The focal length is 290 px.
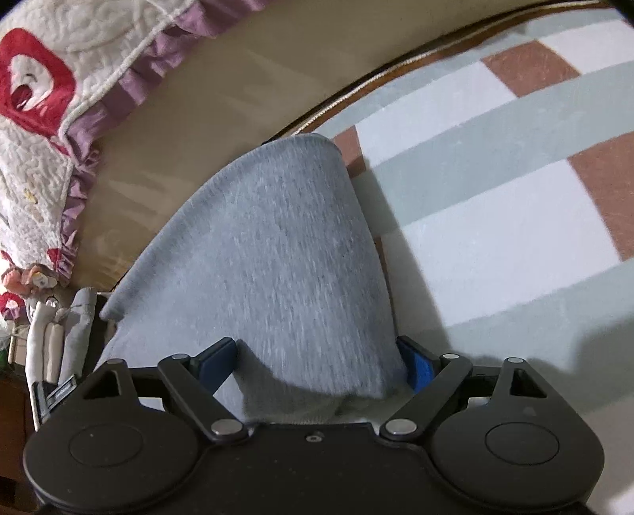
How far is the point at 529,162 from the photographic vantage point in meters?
0.123

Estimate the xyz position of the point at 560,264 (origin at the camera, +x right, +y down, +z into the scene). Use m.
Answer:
(0.116, -0.005, 0.102)

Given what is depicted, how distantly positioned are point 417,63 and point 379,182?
0.488ft

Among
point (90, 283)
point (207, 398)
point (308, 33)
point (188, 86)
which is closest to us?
point (207, 398)

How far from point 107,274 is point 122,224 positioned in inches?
11.62

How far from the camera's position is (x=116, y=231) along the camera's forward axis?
0.509 metres

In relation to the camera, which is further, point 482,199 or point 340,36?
point 340,36

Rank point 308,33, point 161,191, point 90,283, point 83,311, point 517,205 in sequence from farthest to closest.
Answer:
point 90,283 > point 83,311 > point 161,191 > point 308,33 > point 517,205

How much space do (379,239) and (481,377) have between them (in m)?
0.116

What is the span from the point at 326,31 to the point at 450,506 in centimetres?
33.1

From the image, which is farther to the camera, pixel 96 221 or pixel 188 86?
pixel 96 221

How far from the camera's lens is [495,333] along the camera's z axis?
0.381 feet

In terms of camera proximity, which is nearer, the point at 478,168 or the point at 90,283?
the point at 478,168

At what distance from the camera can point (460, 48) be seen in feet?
0.607

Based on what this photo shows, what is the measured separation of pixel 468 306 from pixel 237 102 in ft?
1.039

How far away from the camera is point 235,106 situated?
297mm

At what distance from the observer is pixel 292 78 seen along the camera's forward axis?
267mm

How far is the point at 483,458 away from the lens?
0.042 meters

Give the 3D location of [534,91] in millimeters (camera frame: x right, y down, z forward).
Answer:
(152, -126, 128)

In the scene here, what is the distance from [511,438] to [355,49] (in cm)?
32.6

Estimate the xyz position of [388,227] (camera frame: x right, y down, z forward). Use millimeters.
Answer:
(46, -29, 178)

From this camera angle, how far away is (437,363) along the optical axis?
0.307ft

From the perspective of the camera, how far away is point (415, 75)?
0.212m
